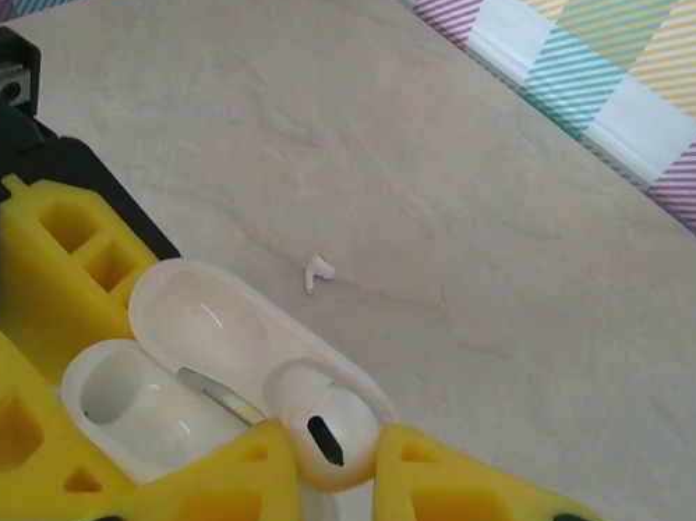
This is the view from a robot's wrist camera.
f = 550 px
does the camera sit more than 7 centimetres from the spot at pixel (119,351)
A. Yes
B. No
A
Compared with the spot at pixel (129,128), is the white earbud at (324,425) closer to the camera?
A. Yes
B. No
A
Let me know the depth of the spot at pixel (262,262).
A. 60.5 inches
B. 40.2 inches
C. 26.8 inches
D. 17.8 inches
D
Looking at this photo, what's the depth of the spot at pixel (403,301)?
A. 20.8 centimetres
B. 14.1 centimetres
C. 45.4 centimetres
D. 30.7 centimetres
C
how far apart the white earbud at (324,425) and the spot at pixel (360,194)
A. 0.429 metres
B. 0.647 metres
A
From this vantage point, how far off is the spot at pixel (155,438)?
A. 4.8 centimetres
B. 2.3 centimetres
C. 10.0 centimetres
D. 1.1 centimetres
C
